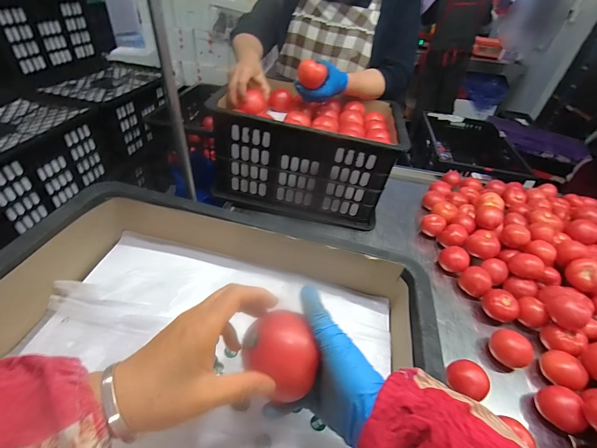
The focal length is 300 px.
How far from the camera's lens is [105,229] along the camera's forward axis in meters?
0.441

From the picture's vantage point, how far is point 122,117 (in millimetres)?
1110

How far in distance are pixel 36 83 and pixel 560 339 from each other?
171.6 cm

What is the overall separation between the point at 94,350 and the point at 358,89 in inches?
31.91

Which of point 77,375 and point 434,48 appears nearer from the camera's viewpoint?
point 77,375

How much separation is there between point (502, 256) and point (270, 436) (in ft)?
2.304

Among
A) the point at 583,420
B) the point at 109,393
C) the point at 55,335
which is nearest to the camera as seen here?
the point at 109,393

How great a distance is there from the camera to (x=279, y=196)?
2.725ft

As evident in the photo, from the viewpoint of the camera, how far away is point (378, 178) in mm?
756

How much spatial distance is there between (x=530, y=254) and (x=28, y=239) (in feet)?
3.062

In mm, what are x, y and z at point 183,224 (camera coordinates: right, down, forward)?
(-195, 1, 507)

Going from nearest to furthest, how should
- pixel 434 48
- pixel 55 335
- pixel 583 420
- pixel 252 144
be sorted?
1. pixel 55 335
2. pixel 583 420
3. pixel 252 144
4. pixel 434 48

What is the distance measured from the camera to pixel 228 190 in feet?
2.735

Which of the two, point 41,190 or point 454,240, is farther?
point 41,190

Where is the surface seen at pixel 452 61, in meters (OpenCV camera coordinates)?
(1.206, -1.274, 2.352)

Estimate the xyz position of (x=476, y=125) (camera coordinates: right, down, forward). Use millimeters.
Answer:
(932, -513, 1566)

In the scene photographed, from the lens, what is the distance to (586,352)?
549 mm

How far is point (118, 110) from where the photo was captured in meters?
1.086

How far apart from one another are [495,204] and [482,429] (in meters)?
0.768

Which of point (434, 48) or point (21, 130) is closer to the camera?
point (21, 130)

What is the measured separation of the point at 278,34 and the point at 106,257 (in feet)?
2.788

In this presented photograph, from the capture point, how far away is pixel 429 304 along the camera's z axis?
0.364m

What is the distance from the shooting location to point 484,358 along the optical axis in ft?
1.970
